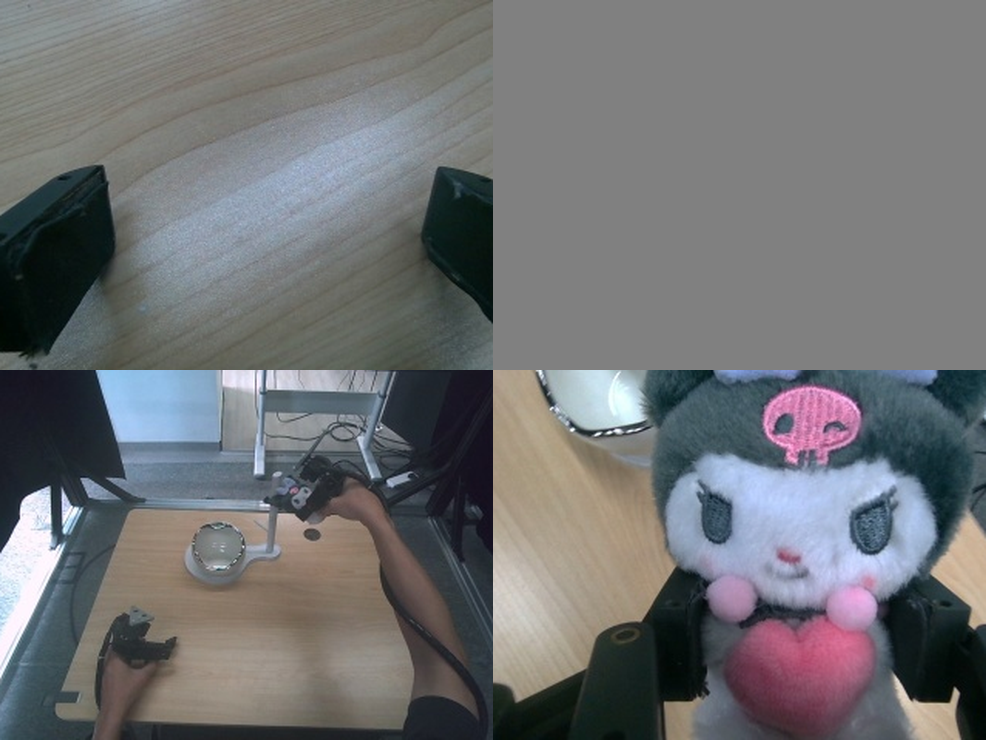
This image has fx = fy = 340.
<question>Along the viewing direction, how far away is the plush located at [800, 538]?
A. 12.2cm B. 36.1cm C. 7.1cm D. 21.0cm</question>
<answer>C</answer>
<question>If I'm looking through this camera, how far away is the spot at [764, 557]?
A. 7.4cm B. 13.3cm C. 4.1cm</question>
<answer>A</answer>
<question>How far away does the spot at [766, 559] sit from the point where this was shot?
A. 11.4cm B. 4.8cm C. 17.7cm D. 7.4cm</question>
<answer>D</answer>
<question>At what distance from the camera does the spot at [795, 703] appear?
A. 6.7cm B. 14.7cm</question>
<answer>A</answer>
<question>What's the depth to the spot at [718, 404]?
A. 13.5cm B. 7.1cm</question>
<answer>B</answer>
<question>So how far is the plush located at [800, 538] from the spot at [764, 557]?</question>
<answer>0.9cm</answer>
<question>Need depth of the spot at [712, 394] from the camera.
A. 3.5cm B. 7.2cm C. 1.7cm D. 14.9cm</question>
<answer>B</answer>
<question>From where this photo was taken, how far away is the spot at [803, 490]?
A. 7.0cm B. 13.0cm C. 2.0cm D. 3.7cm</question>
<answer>A</answer>
